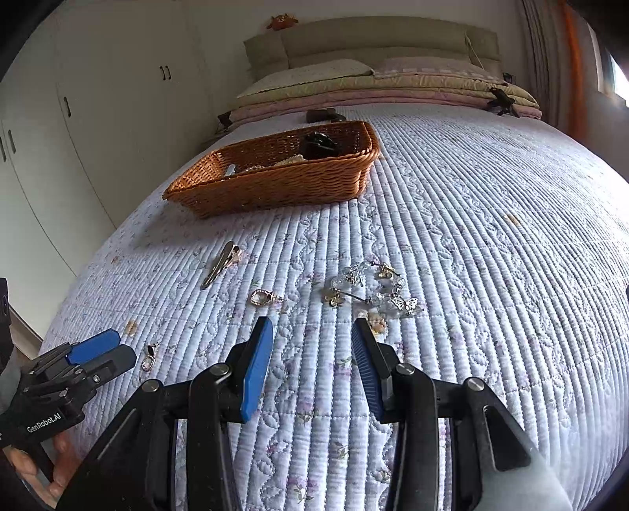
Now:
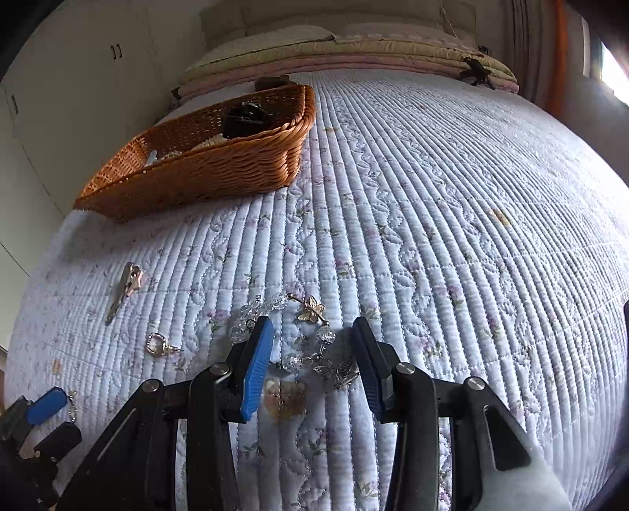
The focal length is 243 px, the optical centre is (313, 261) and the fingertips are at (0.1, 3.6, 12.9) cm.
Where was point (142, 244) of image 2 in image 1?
[235, 232]
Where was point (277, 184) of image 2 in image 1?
[350, 195]
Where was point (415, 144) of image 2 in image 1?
[449, 170]
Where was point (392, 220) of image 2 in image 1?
[434, 220]
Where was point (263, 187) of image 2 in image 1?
[340, 197]
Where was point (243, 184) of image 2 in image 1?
[325, 193]
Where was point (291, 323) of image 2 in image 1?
[372, 278]
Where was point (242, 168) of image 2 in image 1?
[329, 180]
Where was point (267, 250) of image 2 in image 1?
[349, 237]
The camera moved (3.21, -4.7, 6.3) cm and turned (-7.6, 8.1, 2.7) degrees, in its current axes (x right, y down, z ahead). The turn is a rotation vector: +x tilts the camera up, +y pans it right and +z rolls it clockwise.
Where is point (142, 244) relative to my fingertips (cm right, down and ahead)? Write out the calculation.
Same point in image 1: (235, 232)
Lens distortion: too large to triangulate
Estimated depth ~ 19.0 cm
Right of the camera ~ -16.4 cm
Down from the camera ~ -1.7 cm
Offset = (right, down, depth) - fingertips = (-16.4, -1.7, 19.0) - (0.1, 3.6, 12.9) = (-16.5, -5.3, 6.1) cm
Would closing now pinch that exact spot? no
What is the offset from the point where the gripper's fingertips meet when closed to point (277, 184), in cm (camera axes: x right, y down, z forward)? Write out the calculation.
Same point in image 1: (350, 195)
Lens distortion: too large to triangulate
Estimated depth ~ 20.0 cm
Right of the camera ~ -3.1 cm
Down from the camera ~ -6.6 cm
Offset = (right, down, depth) - fingertips = (-3.1, -6.6, 20.0) - (0.1, 3.6, 12.9) = (-3.2, -10.2, 7.1) cm
Would closing now pinch that exact spot? no
